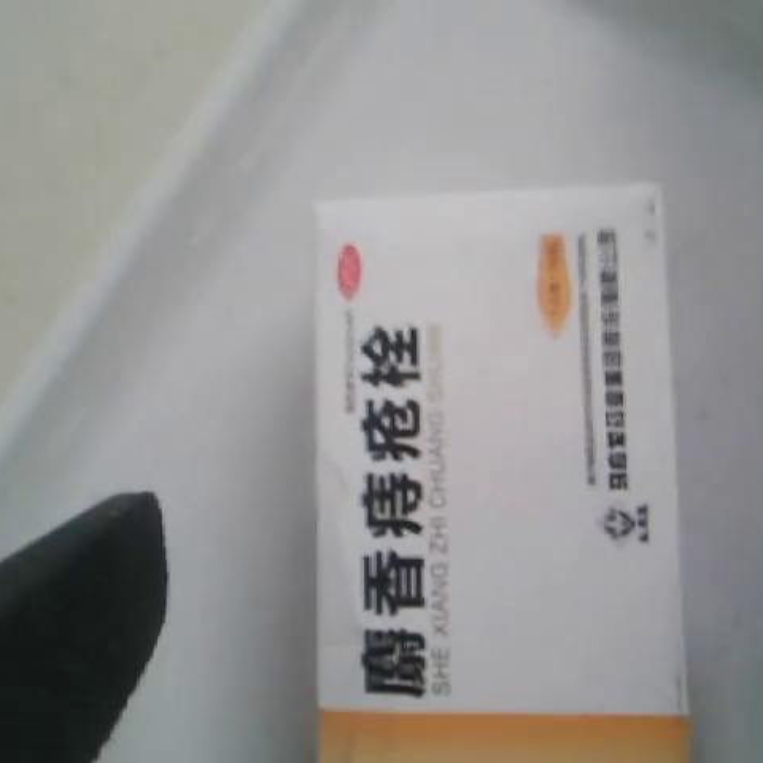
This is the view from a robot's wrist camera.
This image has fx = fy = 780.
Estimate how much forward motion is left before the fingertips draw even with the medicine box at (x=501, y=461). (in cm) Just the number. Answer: 0.6
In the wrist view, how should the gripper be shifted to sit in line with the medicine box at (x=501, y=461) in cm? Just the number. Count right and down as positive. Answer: (0.3, -1.3)
